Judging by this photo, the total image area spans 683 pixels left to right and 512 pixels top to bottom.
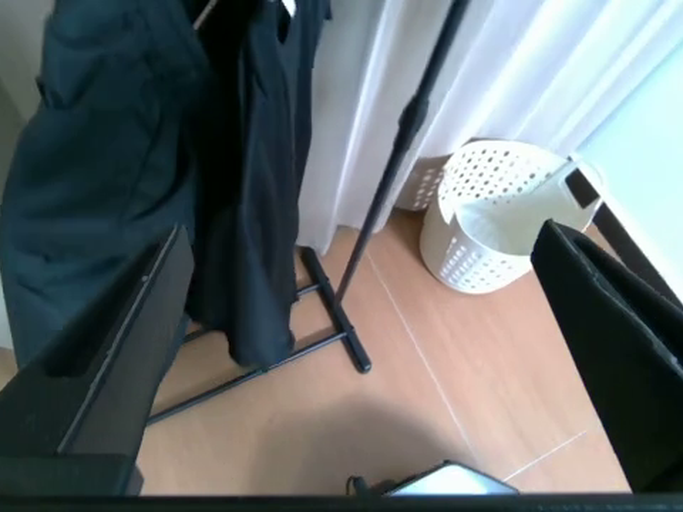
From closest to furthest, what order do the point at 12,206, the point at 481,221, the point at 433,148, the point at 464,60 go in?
the point at 12,206, the point at 464,60, the point at 433,148, the point at 481,221

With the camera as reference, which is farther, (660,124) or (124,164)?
(660,124)

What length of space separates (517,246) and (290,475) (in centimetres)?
93.9

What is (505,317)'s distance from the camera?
4.710 feet

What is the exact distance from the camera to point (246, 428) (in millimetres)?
1174

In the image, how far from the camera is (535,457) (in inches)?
49.09

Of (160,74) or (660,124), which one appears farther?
(660,124)

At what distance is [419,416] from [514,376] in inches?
12.55

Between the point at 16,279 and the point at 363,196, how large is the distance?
40.70 inches

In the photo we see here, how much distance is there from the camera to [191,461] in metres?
1.118

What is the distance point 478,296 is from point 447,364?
256mm

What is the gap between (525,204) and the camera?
4.683 ft

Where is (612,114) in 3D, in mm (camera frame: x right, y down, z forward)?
(837, -438, 1440)

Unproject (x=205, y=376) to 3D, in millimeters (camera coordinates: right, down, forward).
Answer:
(-363, 321, 1227)

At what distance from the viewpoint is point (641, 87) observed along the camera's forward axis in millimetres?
1335

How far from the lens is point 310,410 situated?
3.998 ft

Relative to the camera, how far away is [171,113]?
0.330 m

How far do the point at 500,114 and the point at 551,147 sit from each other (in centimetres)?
39.7

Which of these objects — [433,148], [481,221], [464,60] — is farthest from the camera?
[481,221]

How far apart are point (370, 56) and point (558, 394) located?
109.5cm

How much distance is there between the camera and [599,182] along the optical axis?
1.284m

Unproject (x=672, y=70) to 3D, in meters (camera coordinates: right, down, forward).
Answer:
(0.885, -0.498, 1.248)

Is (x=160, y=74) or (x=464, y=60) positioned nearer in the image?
(x=160, y=74)
